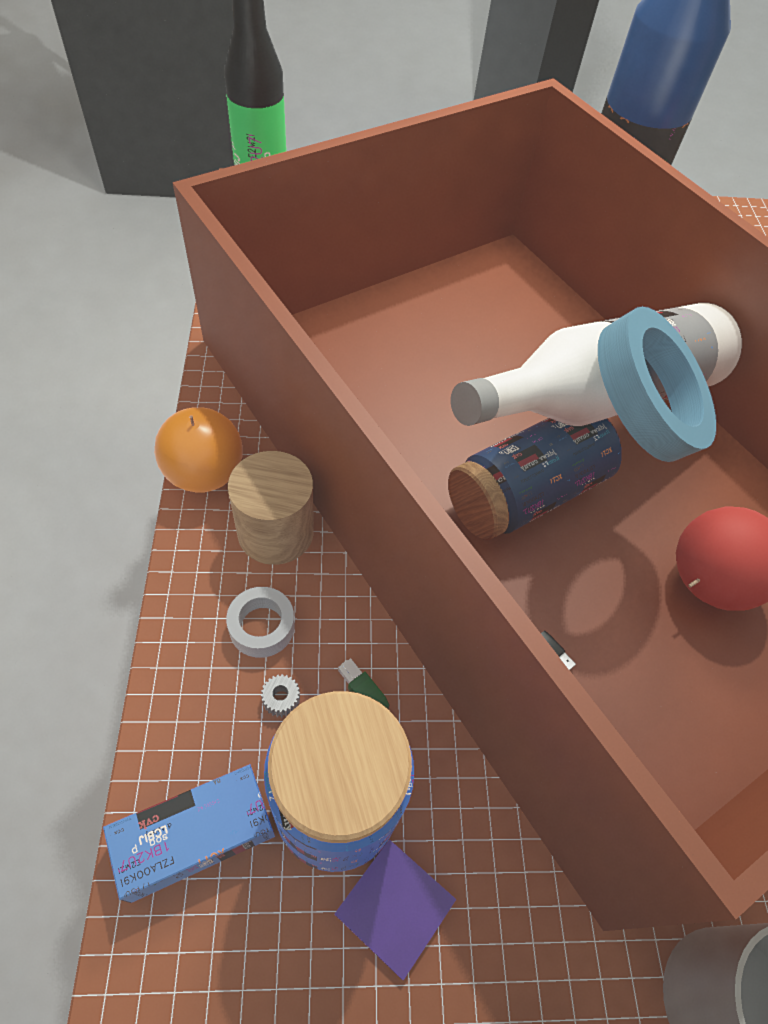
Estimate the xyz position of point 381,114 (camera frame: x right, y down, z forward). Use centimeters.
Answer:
(-0.8, -119.5, 209.5)

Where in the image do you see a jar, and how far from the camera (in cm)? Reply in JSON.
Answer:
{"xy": [338, 779], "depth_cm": 36.2}

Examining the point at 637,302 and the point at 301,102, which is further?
the point at 301,102

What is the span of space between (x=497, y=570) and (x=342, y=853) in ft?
0.898

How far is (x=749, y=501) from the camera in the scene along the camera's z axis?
636mm

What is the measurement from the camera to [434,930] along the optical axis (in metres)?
0.433

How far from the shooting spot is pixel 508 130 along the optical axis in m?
0.695

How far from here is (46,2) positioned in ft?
7.593

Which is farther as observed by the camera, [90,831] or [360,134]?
[90,831]

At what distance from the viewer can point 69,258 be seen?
165.1 cm

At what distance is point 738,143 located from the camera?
215.8 cm

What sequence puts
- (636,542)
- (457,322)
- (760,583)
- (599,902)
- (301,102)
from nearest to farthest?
(599,902), (760,583), (636,542), (457,322), (301,102)

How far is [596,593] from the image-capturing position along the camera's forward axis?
57.3 centimetres

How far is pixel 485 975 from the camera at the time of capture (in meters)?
0.428

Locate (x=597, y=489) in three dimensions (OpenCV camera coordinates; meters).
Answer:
(0.193, -0.020, 0.631)

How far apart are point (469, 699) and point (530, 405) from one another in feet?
0.689

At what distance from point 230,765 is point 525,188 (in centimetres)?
66.3

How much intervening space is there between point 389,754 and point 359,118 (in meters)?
2.144
